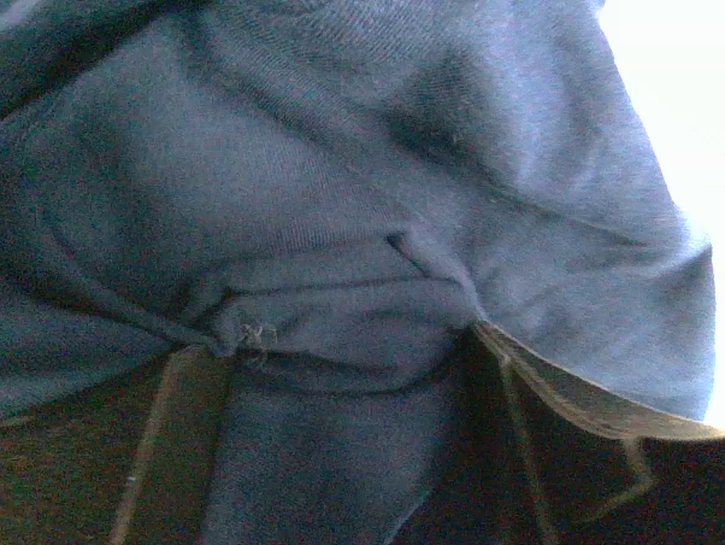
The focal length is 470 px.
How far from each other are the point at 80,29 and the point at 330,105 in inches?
1.90

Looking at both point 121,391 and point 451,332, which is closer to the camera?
point 121,391

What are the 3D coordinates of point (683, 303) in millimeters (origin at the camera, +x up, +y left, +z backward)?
(-10, -100, -143)

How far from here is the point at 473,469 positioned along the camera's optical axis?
122mm

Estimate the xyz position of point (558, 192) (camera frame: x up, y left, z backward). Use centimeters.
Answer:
(2.0, -4.9, -11.7)

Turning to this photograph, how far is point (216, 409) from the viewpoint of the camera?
0.384ft

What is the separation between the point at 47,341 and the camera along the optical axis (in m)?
0.097

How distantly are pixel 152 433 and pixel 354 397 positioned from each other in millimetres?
47

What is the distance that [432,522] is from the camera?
0.385 feet

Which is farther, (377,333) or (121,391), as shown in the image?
(377,333)

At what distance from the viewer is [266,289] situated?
0.109 meters

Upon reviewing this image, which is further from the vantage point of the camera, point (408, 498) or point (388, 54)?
point (408, 498)

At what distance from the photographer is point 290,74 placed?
0.098m

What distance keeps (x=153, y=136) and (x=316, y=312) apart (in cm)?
5.1

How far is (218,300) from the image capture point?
109mm

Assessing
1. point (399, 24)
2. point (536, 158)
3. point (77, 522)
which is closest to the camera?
point (77, 522)

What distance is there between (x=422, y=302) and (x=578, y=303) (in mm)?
51

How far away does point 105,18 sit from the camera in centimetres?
8.7

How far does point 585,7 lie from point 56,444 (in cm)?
13.4

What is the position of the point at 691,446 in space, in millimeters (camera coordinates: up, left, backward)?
(-17, -32, -45)

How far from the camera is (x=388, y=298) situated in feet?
0.380

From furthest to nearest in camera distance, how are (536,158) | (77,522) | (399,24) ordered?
(536,158), (399,24), (77,522)

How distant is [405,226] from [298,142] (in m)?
0.032
